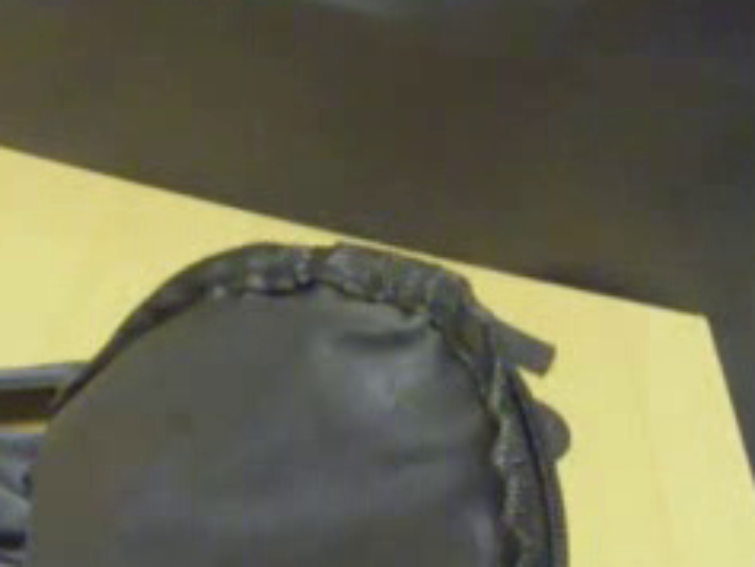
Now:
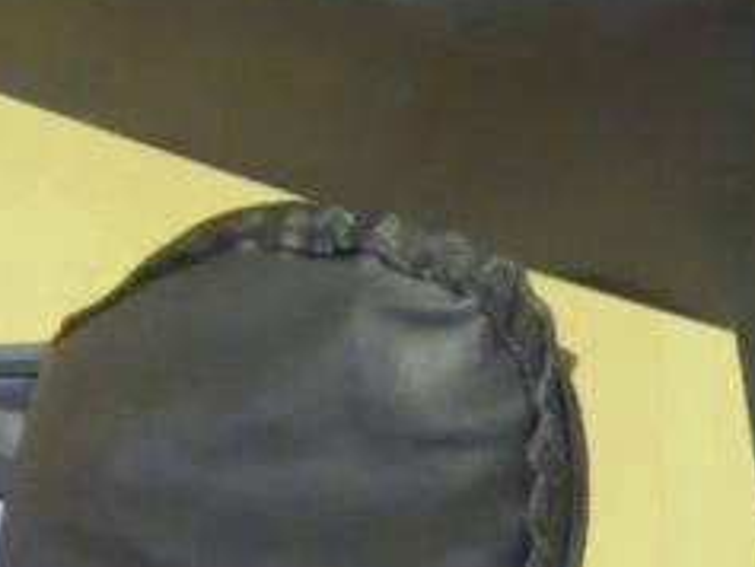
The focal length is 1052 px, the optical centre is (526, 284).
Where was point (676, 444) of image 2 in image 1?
[664, 434]
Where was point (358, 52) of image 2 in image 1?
[318, 64]
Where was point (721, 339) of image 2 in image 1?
[694, 324]
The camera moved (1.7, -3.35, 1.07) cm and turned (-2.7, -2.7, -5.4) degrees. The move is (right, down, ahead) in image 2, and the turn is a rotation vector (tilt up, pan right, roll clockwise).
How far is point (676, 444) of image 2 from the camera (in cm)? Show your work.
Match in image 1: (664, 434)
Lens distortion: too large to triangulate
Estimated depth ≈ 63.2 cm
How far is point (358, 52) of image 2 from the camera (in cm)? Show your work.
Match in image 1: (318, 64)
Lens distortion: too large to triangulate
Estimated depth ≈ 57.3 cm
